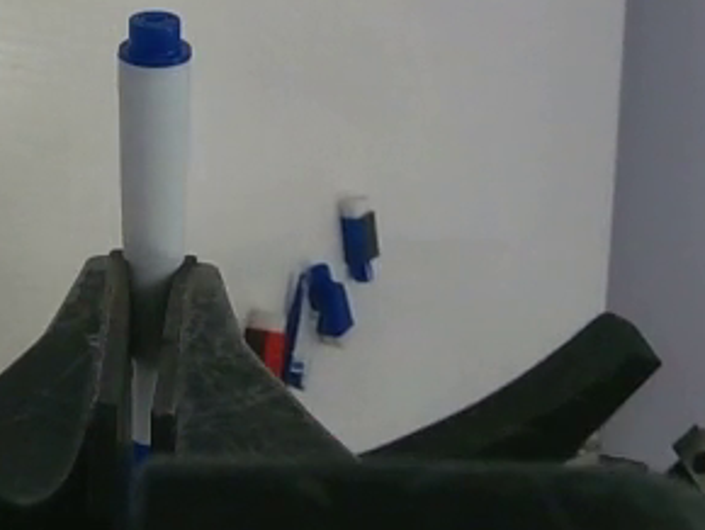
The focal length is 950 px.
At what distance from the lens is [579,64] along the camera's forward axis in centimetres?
68.2

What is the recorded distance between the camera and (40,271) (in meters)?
0.300

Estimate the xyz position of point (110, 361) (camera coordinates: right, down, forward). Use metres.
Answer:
(-0.026, 0.010, 0.100)

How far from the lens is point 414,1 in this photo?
48.4cm

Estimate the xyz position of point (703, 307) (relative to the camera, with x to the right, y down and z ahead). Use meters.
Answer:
(0.265, 0.030, 0.787)

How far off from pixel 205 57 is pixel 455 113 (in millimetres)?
210

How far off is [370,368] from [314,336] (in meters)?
0.055

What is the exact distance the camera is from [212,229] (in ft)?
1.217

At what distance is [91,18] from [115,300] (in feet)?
0.699

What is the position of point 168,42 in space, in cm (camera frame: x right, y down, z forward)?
(-2.4, -2.9, 12.2)

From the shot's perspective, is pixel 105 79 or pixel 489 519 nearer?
pixel 489 519

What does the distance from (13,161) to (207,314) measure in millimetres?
196

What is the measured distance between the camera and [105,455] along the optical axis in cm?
8.9

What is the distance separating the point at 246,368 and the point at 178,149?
0.045 m

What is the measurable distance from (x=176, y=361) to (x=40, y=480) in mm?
34

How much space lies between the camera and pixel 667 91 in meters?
0.794

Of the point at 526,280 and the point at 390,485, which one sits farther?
the point at 526,280

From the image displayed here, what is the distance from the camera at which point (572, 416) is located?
10.71 inches

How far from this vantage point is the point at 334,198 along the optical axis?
0.441 metres

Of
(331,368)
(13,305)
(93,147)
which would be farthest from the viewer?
(331,368)

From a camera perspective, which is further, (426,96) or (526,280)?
(526,280)

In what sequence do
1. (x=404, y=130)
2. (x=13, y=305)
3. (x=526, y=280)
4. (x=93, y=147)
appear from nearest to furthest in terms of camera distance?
1. (x=13, y=305)
2. (x=93, y=147)
3. (x=404, y=130)
4. (x=526, y=280)

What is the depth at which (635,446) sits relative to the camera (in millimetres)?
813
